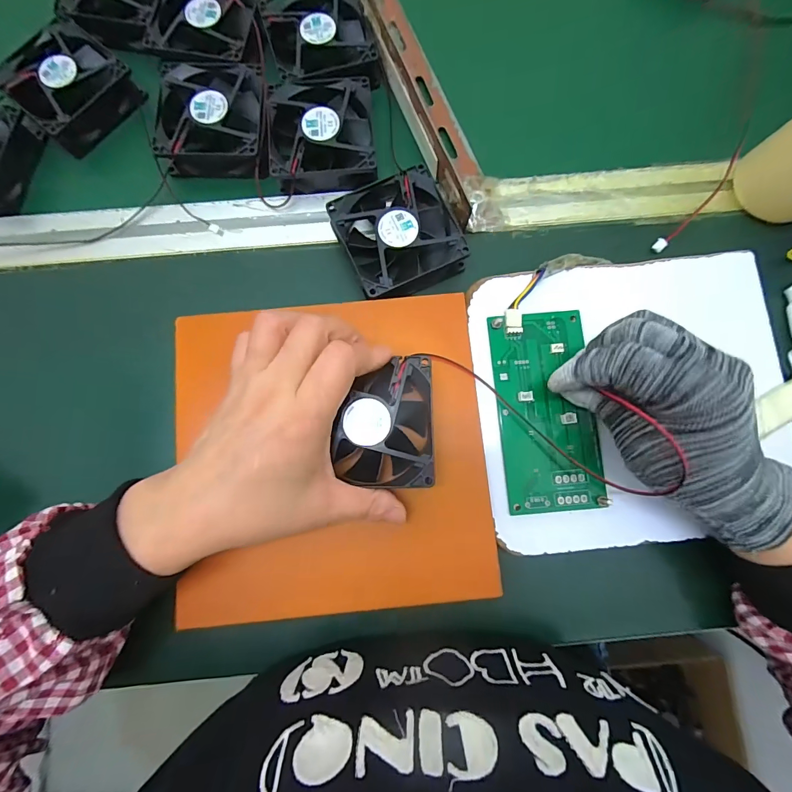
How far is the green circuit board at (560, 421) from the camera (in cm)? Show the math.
Endpoints: (537, 312), (561, 511)
Actual size ≈ 13.5 cm
Size in pixels = sqrt((561 - 537)^2 + (511 - 312)^2) = 200 px
Focal length ≈ 390 px
Depth = focal length * actual size / size in pixels = 390 * 13.5 / 200 = 26.3 cm
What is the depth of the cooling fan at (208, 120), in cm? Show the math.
Endpoints: (208, 64), (208, 178)
Actual size ≈ 9.0 cm
Size in pixels = 178 - 64 = 114 px
Depth = focal length * actual size / size in pixels = 390 * 9.0 / 114 = 30.8 cm
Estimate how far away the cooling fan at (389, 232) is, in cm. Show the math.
Endpoints: (374, 182), (425, 289)
Actual size ≈ 8.7 cm
Size in pixels = sqrt((425 - 374)^2 + (289 - 182)^2) = 119 px
Depth = focal length * actual size / size in pixels = 390 * 8.7 / 119 = 28.5 cm
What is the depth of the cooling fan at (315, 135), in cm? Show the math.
Endpoints: (322, 80), (322, 192)
Actual size ≈ 8.7 cm
Size in pixels = 192 - 80 = 112 px
Depth = focal length * actual size / size in pixels = 390 * 8.7 / 112 = 30.3 cm
